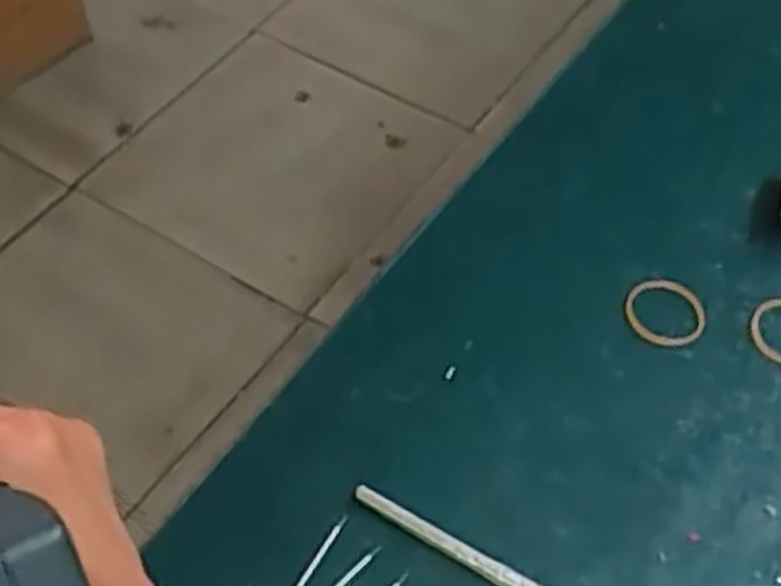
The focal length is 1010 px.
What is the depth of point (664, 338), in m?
0.377
